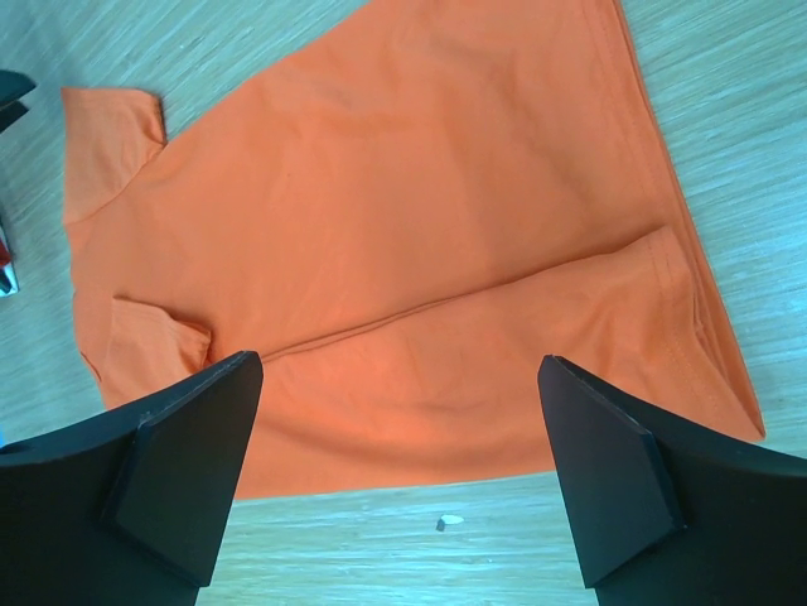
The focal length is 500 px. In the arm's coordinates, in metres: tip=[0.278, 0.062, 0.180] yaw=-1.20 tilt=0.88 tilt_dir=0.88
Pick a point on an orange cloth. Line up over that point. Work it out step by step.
Orange cloth: pixel (435, 202)
Where the gripper would land: (541, 301)
Gap right in the image ≈ -0.070 m
Gap up in the image ≈ 0.058 m
Image right, in the arm's axes = (cos(yaw), sin(yaw)) = (cos(-1.20), sin(-1.20)) = (0.362, -0.932)
Image up, in the arm's axes = (-sin(yaw), cos(yaw)) = (0.932, 0.362)
Move = gap right × image right + gap up × image up = -0.070 × (0.362, -0.932) + 0.058 × (0.932, 0.362) = (0.029, 0.086) m
Target = tip + move = (0.278, 0.062) + (0.029, 0.086) = (0.307, 0.148) m
Distance to move = √(0.029² + 0.086²) = 0.091 m
Lined up before moving (within 0.02 m)? 0.091 ≥ 0.02, so no
